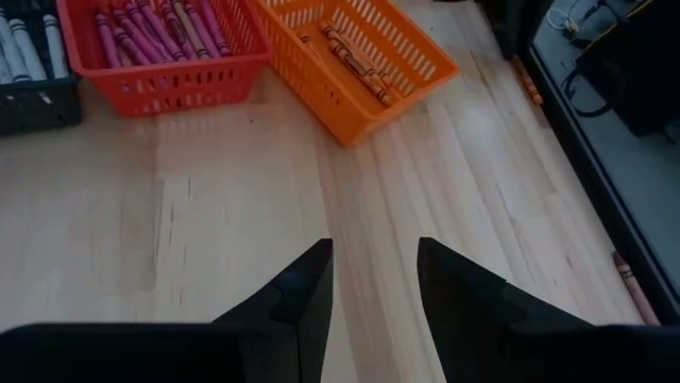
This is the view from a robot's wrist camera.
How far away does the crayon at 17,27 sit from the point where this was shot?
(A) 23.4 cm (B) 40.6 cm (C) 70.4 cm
A
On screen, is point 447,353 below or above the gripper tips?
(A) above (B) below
B
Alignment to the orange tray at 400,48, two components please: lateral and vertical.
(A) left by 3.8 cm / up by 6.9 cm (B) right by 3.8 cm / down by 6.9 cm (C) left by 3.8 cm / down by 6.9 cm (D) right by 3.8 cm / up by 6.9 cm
D
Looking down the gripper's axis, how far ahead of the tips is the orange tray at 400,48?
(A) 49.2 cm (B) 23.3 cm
B
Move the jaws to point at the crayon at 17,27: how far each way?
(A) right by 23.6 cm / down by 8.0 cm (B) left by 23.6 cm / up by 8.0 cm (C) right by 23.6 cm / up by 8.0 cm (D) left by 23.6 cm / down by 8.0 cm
B
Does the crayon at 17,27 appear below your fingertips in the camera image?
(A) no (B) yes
A
